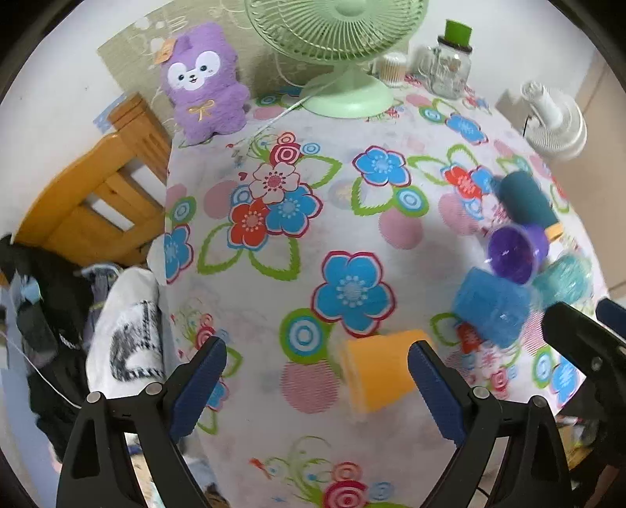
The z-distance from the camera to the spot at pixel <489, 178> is 280 mm.
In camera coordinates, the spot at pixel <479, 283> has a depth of 186 mm.
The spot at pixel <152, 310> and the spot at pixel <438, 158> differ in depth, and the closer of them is the spot at pixel <438, 158>.
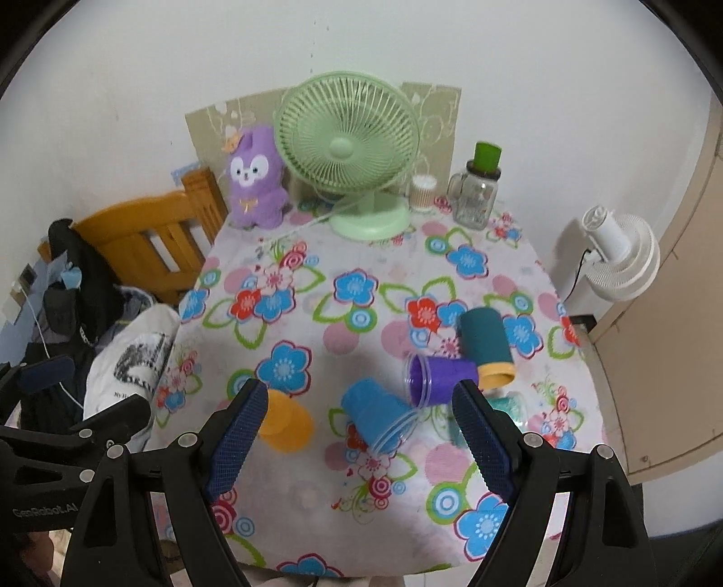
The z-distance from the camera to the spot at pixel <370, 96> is 286 mm.
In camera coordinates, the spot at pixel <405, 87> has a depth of 425 mm.
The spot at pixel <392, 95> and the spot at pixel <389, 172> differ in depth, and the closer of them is the spot at pixel <392, 95>.
